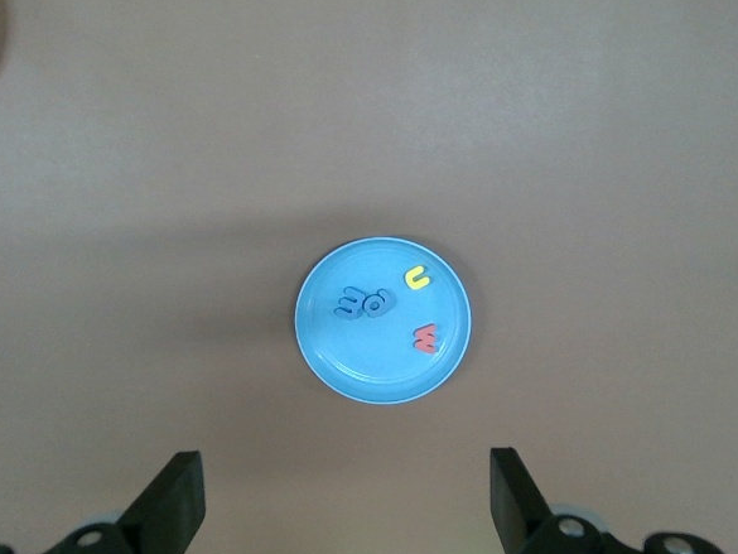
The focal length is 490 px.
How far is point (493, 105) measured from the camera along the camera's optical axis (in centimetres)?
51.2

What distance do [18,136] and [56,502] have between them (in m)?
0.480

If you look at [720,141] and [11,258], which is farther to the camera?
[11,258]

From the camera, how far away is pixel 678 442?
23.27 inches

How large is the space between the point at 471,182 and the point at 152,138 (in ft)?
1.163

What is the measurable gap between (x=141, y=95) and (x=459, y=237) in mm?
381

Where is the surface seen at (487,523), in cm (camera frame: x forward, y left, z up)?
(63.5, -15.6, -32.4)

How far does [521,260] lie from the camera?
54.9 centimetres

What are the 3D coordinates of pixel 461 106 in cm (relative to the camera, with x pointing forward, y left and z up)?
(51.4, -9.8, 18.0)

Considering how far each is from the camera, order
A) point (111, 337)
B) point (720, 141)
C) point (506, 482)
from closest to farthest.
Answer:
point (506, 482), point (720, 141), point (111, 337)

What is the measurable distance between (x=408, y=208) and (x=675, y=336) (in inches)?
13.67

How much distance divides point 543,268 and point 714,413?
0.937 feet

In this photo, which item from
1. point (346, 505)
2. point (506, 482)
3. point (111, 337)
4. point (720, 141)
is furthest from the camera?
point (346, 505)

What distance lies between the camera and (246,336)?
59.0 cm

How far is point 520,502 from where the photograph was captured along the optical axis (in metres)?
0.115

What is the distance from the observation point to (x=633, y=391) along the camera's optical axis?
1.899 feet

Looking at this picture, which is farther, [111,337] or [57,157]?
[111,337]

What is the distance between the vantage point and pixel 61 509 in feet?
2.196

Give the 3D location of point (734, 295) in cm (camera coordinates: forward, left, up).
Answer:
(54.3, -41.8, -2.2)

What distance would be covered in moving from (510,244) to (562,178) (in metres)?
0.089

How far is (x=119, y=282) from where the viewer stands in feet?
1.913

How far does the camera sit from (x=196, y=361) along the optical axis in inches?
23.70

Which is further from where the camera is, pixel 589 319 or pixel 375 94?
pixel 589 319
